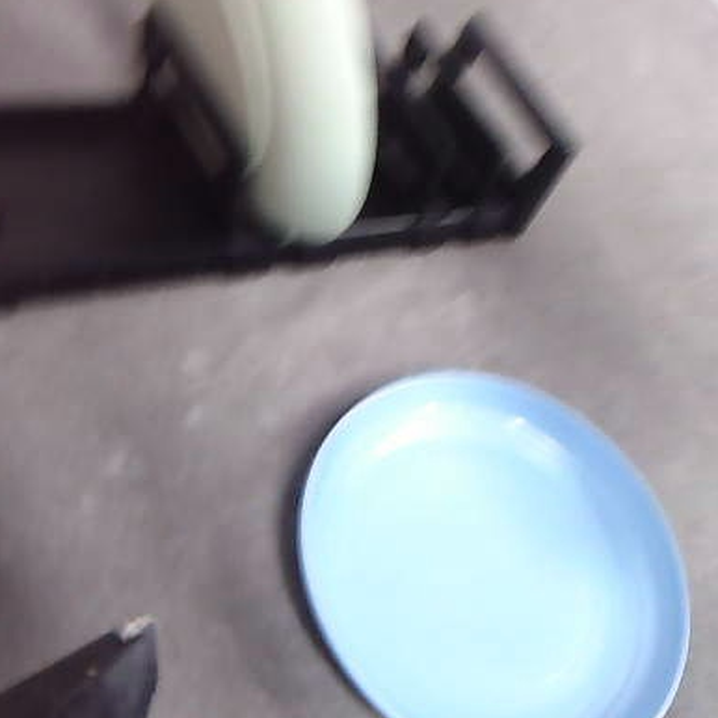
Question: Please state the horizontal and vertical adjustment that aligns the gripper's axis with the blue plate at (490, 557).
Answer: It's 0.3 inches right and 5.1 inches down.

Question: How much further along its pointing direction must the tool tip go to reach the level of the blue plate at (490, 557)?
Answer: Close to 10.3 inches.

